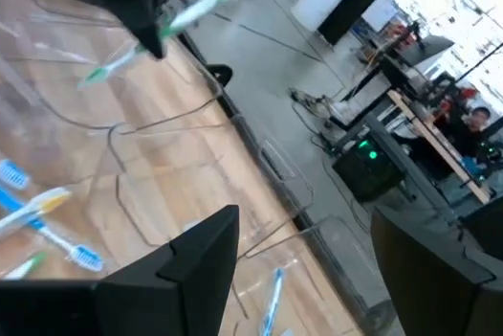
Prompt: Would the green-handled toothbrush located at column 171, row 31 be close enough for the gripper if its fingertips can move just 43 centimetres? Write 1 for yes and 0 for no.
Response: 1

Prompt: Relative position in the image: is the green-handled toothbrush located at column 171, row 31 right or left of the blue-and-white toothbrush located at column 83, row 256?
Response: right

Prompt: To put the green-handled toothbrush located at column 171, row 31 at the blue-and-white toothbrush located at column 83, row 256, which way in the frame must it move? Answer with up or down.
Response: down

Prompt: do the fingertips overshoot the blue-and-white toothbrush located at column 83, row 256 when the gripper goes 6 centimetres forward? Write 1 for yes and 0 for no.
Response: 0

